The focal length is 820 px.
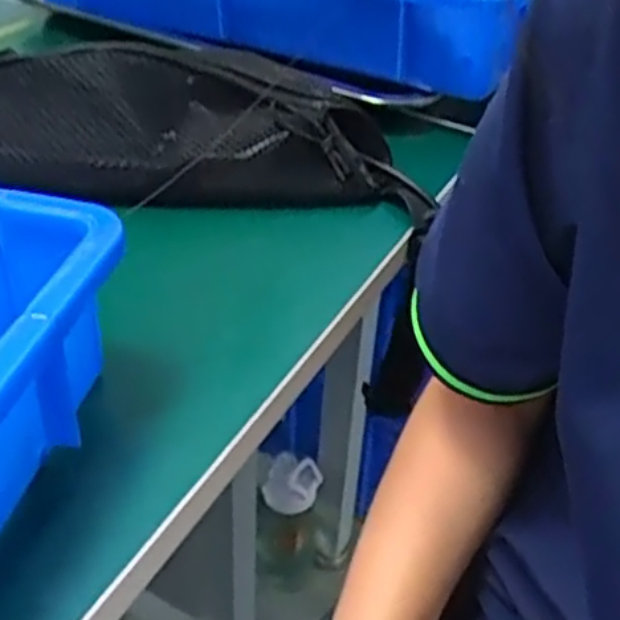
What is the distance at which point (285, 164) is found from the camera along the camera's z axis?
47.4cm

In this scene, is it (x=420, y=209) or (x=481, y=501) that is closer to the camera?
(x=481, y=501)

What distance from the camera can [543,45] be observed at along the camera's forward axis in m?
0.28

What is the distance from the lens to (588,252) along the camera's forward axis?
28.1 cm

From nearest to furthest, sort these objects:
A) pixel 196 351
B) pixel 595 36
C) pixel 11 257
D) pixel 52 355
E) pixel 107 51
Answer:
1. pixel 595 36
2. pixel 52 355
3. pixel 11 257
4. pixel 107 51
5. pixel 196 351

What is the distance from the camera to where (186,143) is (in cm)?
46.4

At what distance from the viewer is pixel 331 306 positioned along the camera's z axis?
0.54 metres

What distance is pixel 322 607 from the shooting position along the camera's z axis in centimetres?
112.1

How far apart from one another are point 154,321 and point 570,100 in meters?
0.30

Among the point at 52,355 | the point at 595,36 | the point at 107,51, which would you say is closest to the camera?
the point at 595,36

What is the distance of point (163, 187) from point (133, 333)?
9.1cm

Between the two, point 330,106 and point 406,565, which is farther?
point 330,106

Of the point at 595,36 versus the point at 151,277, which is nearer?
the point at 595,36

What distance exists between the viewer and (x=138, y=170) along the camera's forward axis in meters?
0.46

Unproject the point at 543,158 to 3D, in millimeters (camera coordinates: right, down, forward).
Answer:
(84, -54, 289)

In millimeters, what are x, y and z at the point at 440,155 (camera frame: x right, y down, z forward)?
(89, -105, 552)

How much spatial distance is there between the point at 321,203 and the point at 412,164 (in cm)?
11.1

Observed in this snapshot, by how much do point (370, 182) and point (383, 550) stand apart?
8.30 inches

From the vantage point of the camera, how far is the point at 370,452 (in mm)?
1053

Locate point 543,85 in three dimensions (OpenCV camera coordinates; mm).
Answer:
(83, -79, 283)

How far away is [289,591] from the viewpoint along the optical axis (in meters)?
1.11

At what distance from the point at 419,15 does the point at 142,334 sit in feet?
0.87

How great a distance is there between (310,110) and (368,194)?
0.199ft
